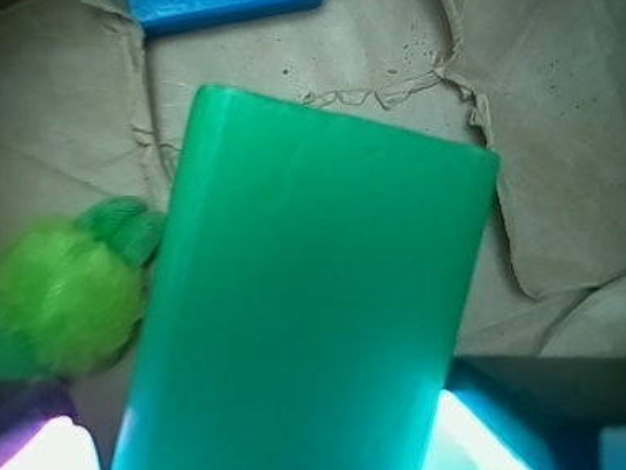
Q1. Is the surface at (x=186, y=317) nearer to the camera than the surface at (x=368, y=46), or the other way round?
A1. the surface at (x=186, y=317)

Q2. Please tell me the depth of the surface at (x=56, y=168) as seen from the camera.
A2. approx. 17.5 cm

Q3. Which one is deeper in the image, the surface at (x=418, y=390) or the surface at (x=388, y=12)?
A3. the surface at (x=388, y=12)

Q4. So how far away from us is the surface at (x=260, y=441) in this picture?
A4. approx. 6.5 cm

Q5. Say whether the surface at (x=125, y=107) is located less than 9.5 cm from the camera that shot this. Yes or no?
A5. no

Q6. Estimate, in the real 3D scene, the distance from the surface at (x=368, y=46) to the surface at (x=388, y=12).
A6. approx. 1.4 cm

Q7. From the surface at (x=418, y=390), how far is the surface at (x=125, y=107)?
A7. approx. 14.6 cm

